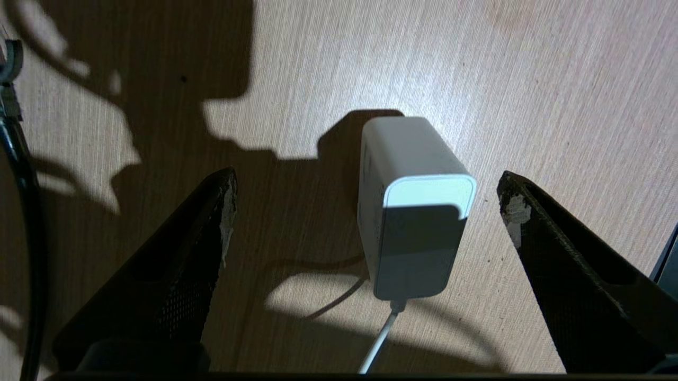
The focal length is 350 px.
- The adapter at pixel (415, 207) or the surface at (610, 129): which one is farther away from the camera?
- the surface at (610, 129)
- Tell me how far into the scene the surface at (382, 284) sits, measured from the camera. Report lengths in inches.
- 4.7 in
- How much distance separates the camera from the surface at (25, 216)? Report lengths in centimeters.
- 13.7 cm
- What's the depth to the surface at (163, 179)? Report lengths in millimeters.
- 144 mm
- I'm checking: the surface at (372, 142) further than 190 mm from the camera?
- no
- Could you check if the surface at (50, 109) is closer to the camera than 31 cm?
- yes
